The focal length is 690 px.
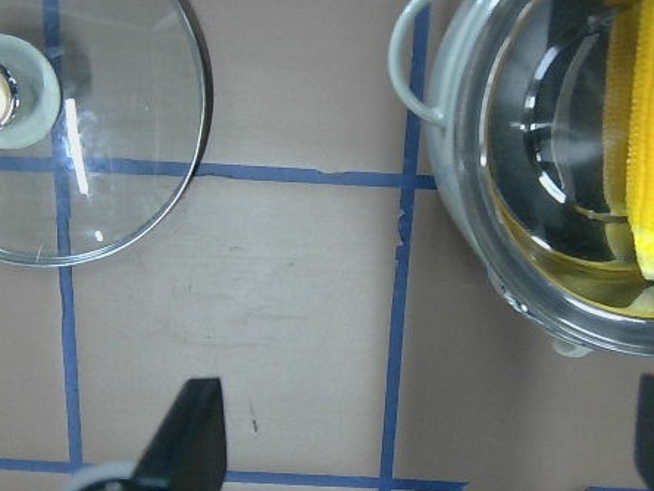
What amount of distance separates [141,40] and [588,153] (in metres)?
0.296

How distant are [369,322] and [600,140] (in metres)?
0.200

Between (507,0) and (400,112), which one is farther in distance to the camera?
(400,112)

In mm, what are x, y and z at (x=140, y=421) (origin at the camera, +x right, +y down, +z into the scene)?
(-138, 131, 529)

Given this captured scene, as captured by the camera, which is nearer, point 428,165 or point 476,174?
point 476,174

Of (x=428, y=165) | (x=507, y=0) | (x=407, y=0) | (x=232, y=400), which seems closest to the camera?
(x=507, y=0)

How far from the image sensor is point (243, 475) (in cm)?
53.5

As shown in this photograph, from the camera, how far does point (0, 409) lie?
1.750 feet

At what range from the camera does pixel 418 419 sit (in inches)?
20.17

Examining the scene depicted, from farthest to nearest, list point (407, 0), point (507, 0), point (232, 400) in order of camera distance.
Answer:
point (232, 400), point (407, 0), point (507, 0)

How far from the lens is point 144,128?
0.468 metres

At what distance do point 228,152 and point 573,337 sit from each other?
0.255 metres

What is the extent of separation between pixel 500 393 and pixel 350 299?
13.2 centimetres

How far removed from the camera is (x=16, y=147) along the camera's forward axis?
0.445 m

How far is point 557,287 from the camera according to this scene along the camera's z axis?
1.116ft

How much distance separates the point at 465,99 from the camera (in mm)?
315

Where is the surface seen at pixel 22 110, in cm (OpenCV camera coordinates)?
(-18.0, -8.0, 42.1)

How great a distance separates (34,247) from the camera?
49.7 centimetres

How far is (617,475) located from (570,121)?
0.280 metres

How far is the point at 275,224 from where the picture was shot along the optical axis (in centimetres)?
47.9

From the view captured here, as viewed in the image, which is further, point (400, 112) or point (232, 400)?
point (232, 400)

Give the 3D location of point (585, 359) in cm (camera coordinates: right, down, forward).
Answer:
(18.8, 8.3, 49.1)

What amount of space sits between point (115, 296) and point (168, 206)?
8.0 centimetres
